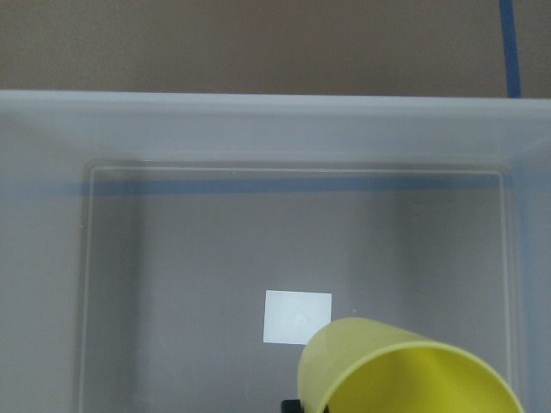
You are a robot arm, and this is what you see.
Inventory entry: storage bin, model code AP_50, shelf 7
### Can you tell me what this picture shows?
A yellow cup is seen from above over a translucent plastic bin that has a small white square showing at its bottom.

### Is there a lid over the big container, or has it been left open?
It is open, with no lid on it.

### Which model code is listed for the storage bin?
AP_50

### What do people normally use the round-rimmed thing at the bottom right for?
Holding drinks

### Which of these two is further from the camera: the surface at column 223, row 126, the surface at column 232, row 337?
The surface at column 232, row 337

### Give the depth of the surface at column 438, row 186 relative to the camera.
27.6 cm

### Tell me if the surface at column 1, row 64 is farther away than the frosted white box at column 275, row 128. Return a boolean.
True

